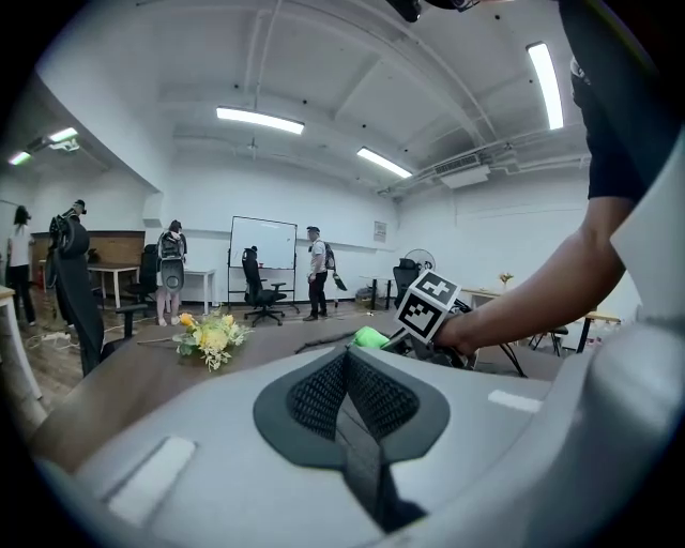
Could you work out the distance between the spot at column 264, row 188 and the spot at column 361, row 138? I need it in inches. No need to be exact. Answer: ~81 in
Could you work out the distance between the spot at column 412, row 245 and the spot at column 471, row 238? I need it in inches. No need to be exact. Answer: ~60 in
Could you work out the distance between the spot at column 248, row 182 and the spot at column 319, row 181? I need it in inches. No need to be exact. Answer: ~59 in
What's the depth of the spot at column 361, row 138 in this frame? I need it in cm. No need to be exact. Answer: ~234 cm
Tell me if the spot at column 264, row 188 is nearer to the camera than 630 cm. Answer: yes
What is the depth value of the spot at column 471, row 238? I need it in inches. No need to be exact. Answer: ~109 in
